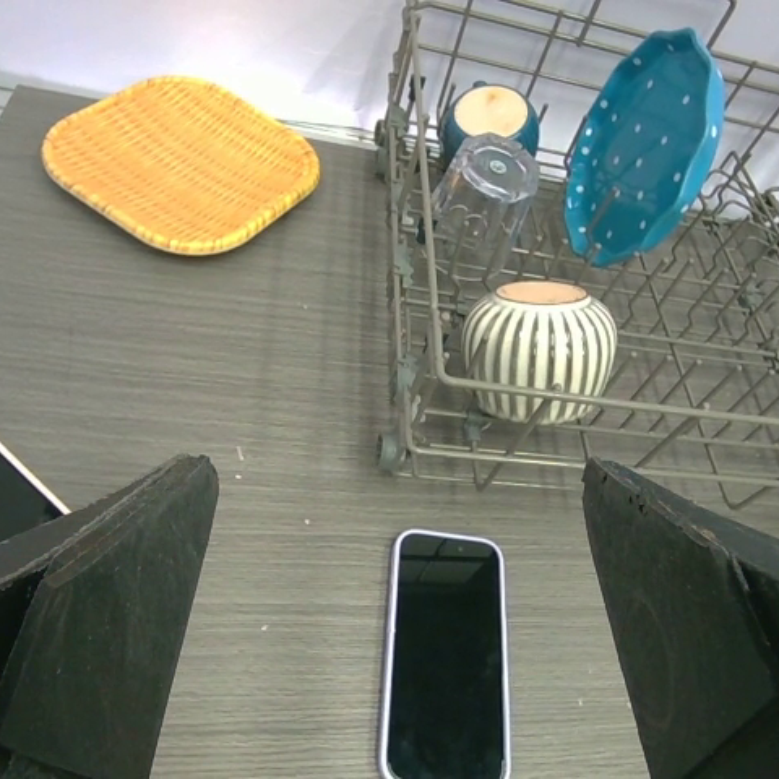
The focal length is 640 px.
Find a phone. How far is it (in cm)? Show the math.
Location: (445, 685)
Endpoints: (387, 654), (507, 654)
Size in pixels = 507 - 387 = 120 px
Actual size ≈ 7.5 cm
Distance from the camera = focal length * actual size / size in pixels = 640 * 7.5 / 120 = 40.0 cm
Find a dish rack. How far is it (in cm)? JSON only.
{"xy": [770, 323], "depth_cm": 65.9}
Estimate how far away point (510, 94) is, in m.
0.54
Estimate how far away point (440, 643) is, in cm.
39.0
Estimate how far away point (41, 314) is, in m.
0.46
